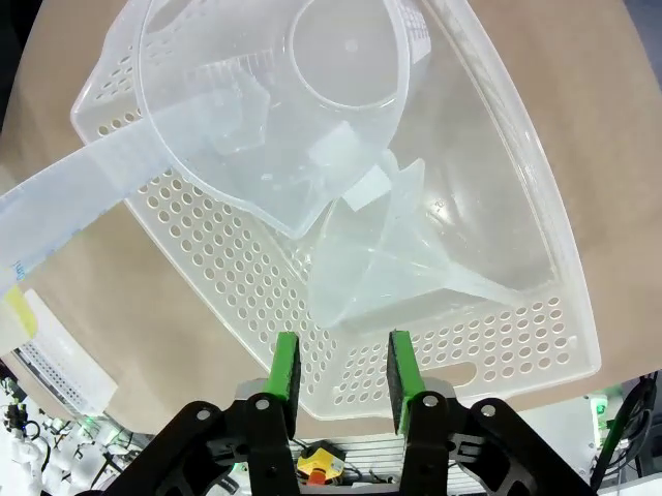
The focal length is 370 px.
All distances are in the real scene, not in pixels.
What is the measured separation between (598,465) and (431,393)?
0.48 meters

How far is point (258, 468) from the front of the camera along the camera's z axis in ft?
0.27

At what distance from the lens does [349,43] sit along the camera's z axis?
19.3 centimetres

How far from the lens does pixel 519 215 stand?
21.6 centimetres

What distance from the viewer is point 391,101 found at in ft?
0.67

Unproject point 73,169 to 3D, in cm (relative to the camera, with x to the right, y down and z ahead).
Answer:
(-10.8, -3.5, 12.7)

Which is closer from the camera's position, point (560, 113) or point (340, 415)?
point (560, 113)

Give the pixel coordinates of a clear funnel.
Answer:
(398, 259)

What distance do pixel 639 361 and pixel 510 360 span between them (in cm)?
15.9

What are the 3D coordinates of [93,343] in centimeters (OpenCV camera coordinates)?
(-43.2, 16.3, 56.9)

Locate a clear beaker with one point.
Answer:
(280, 115)

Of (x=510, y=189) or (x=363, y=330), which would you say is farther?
(x=363, y=330)

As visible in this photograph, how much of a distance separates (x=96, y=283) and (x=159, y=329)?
0.11m

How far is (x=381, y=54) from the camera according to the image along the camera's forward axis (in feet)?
0.63

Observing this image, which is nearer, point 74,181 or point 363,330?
point 74,181

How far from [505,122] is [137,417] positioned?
2.995 feet

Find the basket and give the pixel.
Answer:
[564, 311]

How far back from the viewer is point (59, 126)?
0.30 meters

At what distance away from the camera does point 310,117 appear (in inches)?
8.93

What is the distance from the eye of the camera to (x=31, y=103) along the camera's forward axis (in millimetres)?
298
